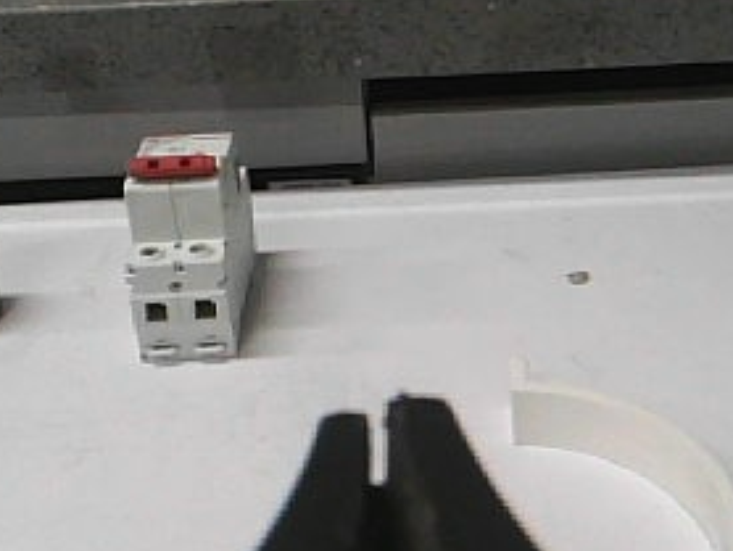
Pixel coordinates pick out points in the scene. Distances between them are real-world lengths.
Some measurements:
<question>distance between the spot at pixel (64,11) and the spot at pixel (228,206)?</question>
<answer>Approx. 134 mm</answer>
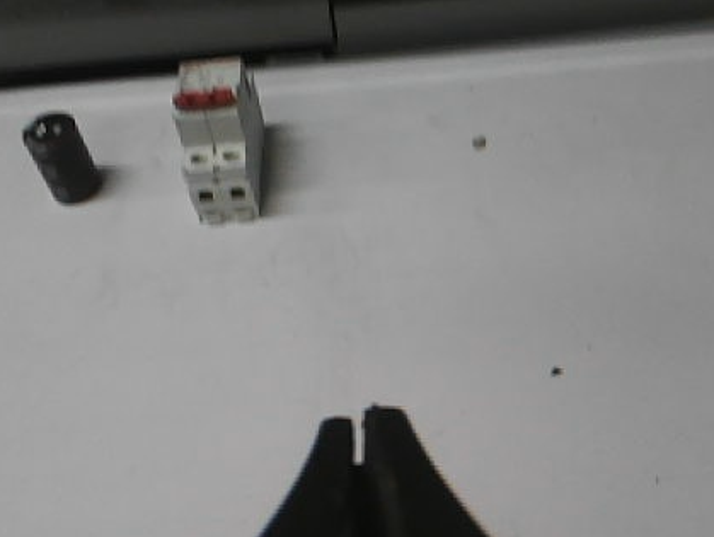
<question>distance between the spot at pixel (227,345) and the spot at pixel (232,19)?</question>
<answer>Approx. 231 mm</answer>
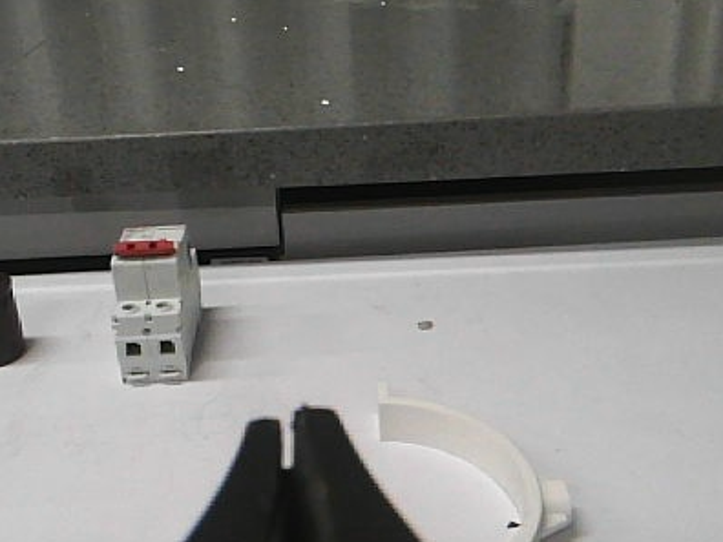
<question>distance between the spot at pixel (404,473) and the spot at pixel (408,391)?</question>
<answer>Approx. 62 mm</answer>
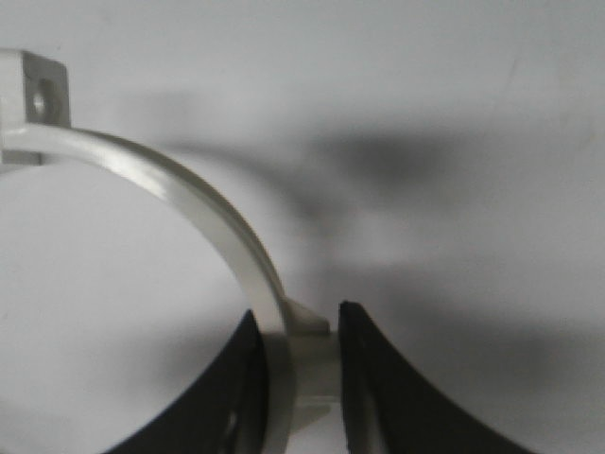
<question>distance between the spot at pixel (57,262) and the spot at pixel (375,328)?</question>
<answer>Approx. 120 mm</answer>
